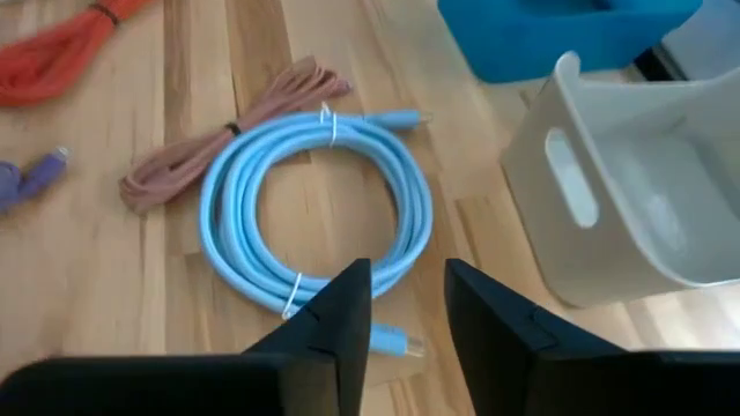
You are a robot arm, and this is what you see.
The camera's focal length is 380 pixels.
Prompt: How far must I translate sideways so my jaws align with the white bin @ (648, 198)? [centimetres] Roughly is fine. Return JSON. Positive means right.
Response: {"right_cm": 19}

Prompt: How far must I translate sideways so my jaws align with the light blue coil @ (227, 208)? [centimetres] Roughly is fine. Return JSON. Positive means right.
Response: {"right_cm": -9}

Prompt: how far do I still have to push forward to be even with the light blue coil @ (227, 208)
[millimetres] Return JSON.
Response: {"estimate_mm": 91}

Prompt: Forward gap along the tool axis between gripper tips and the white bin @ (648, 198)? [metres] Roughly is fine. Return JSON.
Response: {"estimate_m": 0.16}

